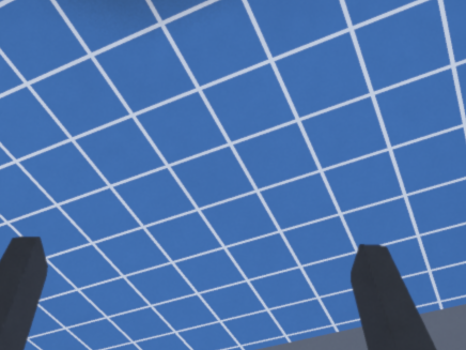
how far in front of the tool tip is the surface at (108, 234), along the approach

0.132 m in the pointing direction.

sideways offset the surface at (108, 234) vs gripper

Roughly 0.057 m to the left for the surface at (108, 234).

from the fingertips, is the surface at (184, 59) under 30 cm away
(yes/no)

Yes

